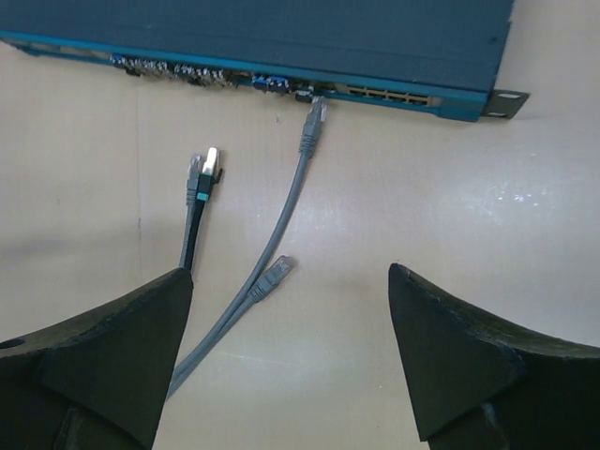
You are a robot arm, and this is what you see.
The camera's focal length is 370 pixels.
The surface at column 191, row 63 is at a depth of 278 millimeters.
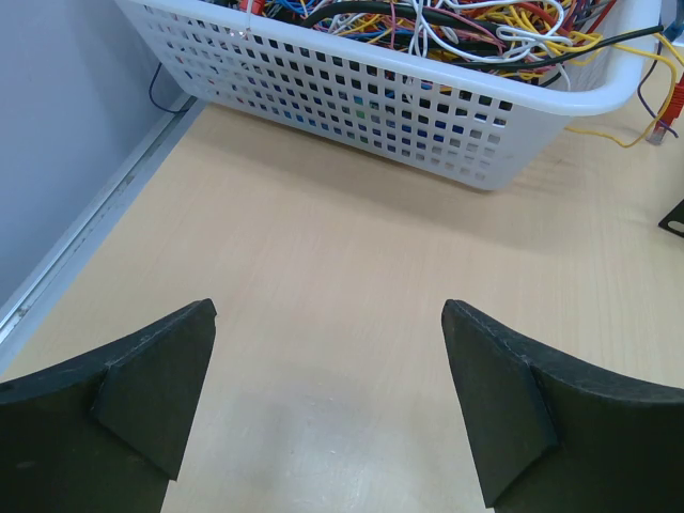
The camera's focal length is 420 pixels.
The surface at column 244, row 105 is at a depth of 314 millimeters.
